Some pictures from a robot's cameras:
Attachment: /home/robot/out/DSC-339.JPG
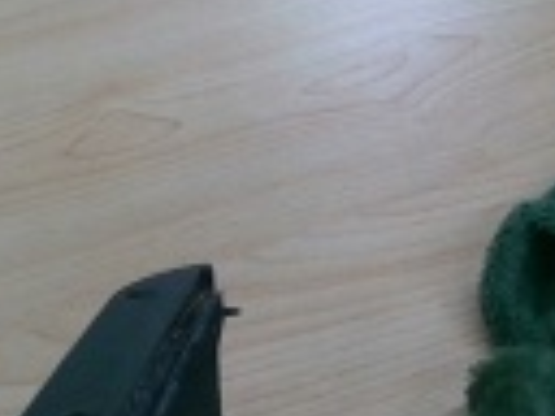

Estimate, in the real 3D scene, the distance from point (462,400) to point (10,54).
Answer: about 16.4 cm
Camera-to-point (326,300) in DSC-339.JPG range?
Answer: about 23.0 cm
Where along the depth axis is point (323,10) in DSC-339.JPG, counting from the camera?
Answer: about 30.3 cm
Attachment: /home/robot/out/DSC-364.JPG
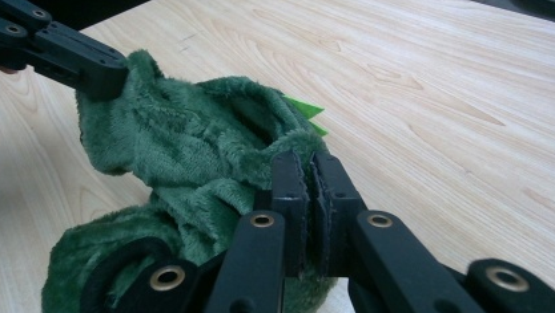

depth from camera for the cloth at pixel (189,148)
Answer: about 12.6 cm
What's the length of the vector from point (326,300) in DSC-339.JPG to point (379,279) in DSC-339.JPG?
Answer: about 1.5 cm
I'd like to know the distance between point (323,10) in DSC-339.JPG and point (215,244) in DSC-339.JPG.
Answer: about 10.0 cm
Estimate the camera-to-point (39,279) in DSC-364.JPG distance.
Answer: about 19.3 cm
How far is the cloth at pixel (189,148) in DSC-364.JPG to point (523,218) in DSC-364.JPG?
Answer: about 21.2 cm
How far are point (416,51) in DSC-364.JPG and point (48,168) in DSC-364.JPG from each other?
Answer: about 37.6 cm
